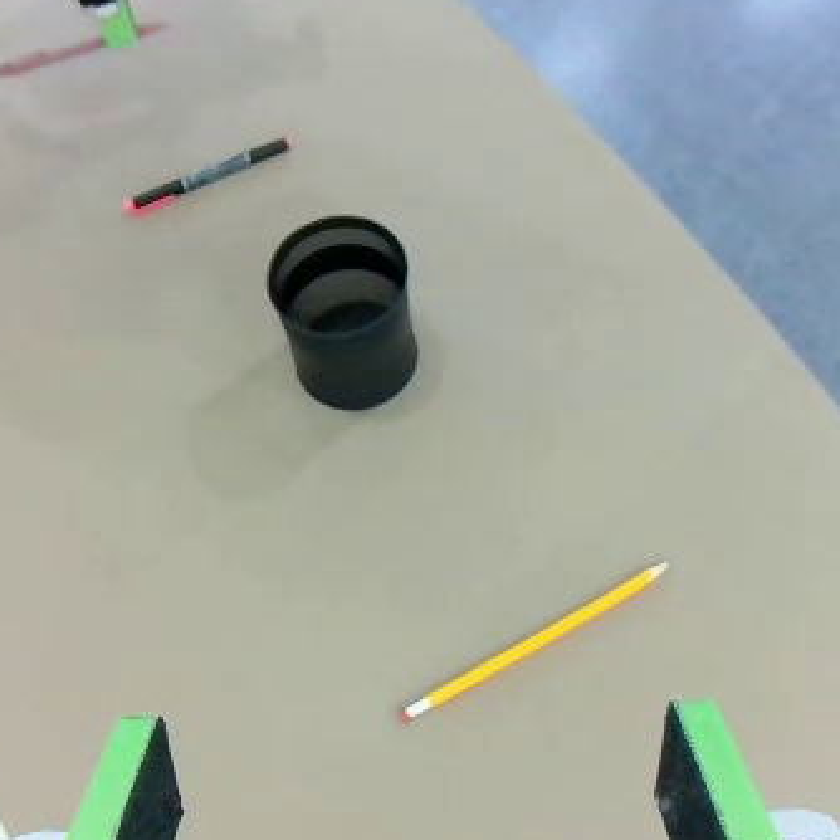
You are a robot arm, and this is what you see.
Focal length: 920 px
To set a cup at the far right of the pair in the image, next to which object should it go, the yellow pencil seen at 645,577 or the black pen seen at 159,197? Answer in JSON.
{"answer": "the yellow pencil"}

Putting the yellow pencil seen at 645,577 into the spot the black pen seen at 159,197 currently occupies means moving it which way in the image, right or left? Answer in JSON.
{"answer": "left"}

Rotate this image 180 degrees: would the black pen seen at 159,197 then appear lower than the yellow pencil seen at 645,577? Answer in JSON.
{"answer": "yes"}

